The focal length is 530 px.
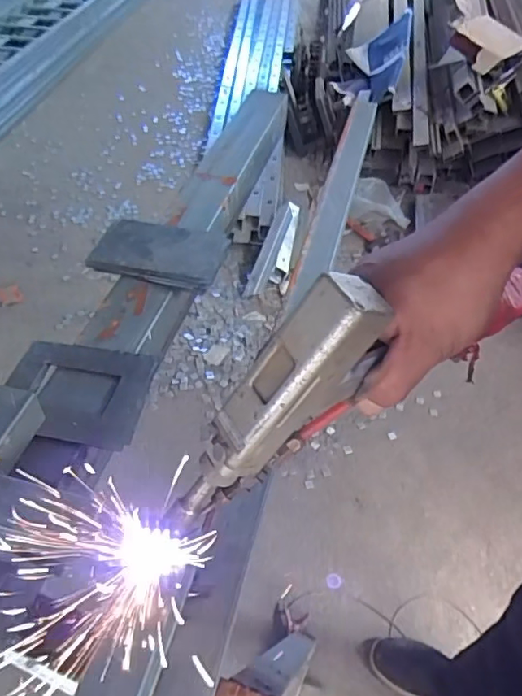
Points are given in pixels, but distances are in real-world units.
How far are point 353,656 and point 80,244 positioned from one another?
1.58m

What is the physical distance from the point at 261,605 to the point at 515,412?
34.95 inches

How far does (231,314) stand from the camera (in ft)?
5.85

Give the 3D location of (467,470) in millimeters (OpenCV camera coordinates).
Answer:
(544, 323, 1400)

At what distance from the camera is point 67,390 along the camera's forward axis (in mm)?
573

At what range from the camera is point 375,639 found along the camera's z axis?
114.6 centimetres

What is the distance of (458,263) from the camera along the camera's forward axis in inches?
10.80

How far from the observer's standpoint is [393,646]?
3.573 feet

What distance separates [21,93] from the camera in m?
2.44

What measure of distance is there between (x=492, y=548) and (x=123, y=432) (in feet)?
3.78

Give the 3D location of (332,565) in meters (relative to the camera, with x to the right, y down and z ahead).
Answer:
(0.164, 0.502, 1.225)

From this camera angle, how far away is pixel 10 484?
41.9 centimetres

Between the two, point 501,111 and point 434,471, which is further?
point 501,111

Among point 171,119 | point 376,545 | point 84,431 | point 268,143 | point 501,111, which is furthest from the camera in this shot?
point 171,119

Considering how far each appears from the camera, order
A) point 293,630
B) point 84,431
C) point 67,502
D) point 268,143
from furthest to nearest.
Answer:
1. point 293,630
2. point 268,143
3. point 84,431
4. point 67,502

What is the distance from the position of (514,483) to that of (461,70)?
1644 mm

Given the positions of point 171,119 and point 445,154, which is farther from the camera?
point 171,119

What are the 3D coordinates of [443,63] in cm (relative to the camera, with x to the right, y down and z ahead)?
(78.4, -122.1, 227.9)

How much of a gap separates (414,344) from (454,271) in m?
0.04

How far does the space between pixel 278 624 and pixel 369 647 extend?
0.655 ft

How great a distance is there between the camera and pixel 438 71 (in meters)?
2.27

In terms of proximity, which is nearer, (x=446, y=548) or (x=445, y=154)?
(x=446, y=548)

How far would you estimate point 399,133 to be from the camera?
223.6cm
